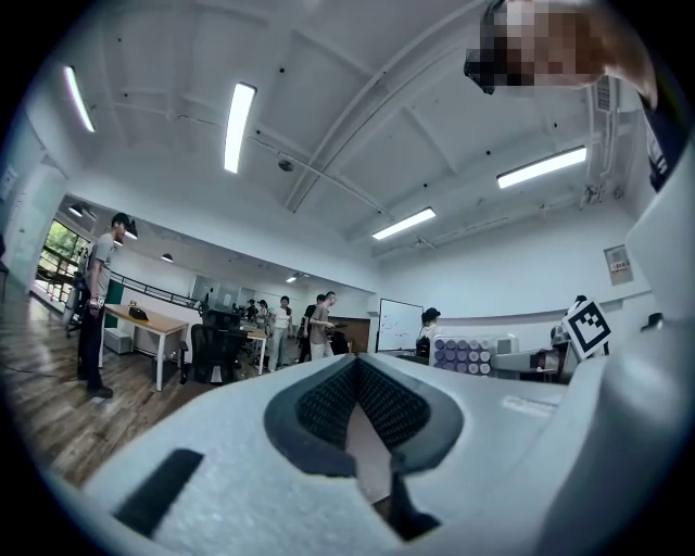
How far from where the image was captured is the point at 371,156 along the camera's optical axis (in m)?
2.070

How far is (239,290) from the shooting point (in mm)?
4474

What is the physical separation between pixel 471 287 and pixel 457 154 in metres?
2.256

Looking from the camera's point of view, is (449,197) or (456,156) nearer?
(456,156)

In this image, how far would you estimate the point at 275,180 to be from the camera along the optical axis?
8.873 ft

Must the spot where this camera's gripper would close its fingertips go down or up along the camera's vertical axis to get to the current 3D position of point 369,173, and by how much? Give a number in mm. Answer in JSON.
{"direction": "up", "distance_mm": 1704}

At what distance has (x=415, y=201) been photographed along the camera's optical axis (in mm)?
2559

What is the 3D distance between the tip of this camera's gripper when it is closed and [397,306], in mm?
3018

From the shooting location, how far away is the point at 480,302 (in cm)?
247.0

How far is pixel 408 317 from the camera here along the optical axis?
10.003ft

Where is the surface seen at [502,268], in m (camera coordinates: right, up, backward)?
(2.663, 0.135, -2.262)

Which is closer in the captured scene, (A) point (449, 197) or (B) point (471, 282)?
(A) point (449, 197)

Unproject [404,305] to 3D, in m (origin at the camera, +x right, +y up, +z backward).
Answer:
(1.047, -0.567, -3.047)

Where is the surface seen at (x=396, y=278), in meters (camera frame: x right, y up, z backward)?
(1.201, -0.054, -4.122)

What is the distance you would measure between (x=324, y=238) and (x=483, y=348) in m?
3.764

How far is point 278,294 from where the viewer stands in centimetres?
510.1

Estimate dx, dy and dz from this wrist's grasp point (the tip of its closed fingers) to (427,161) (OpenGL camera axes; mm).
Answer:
(1097, 1712, -1829)

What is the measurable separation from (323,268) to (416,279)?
85.42 inches

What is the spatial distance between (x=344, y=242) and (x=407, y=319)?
235.2 cm

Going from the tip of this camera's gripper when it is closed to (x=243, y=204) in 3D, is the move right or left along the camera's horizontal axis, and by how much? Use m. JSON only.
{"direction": "left", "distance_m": 2.099}

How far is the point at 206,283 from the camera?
412.8 cm

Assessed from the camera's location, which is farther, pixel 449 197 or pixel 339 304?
pixel 339 304

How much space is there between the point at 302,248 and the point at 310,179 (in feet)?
4.608

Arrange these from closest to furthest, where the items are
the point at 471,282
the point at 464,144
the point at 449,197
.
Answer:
the point at 464,144, the point at 449,197, the point at 471,282

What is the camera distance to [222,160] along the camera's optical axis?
2.170 meters

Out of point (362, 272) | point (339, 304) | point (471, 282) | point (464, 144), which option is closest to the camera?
point (464, 144)

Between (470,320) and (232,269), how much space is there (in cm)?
625.7
